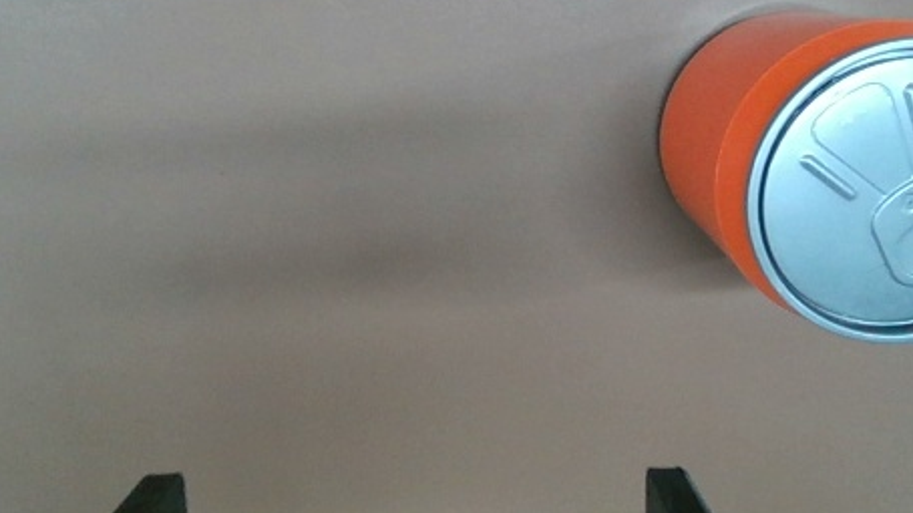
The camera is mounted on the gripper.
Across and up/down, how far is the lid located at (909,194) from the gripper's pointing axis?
245 mm right, 33 mm up.

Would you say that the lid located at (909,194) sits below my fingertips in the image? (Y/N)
N.

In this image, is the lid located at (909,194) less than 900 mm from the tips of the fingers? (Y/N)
Y.

